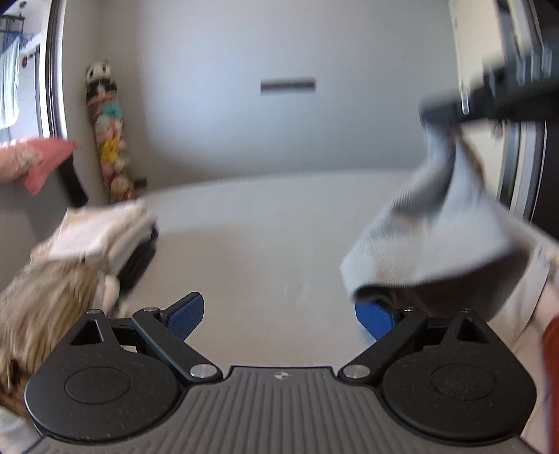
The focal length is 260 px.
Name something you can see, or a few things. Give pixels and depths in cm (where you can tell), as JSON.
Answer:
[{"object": "white bed", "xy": [266, 244], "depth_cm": 70.3}, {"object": "pale grey-blue garment", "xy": [437, 231]}]

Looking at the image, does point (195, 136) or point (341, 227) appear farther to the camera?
point (195, 136)

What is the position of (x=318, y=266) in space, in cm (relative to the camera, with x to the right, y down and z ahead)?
(8.6, 7.3, 59.9)

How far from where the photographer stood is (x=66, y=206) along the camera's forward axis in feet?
4.394

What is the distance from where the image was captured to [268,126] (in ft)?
6.125

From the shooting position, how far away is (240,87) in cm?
173.2

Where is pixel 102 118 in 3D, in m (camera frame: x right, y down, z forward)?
(-1.398, -0.908, 1.546)

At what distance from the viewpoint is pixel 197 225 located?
853 millimetres

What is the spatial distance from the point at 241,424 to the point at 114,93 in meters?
2.291

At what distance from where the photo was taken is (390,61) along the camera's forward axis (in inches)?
63.94

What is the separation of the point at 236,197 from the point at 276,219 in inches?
12.03

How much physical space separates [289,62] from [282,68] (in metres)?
0.075

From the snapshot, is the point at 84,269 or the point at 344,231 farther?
the point at 344,231

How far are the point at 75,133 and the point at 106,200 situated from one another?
0.653 m

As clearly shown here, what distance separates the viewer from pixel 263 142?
191.7 cm

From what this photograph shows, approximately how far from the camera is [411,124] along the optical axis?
6.039 feet

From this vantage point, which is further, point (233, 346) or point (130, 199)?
point (130, 199)

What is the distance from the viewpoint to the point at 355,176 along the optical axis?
125.7 centimetres
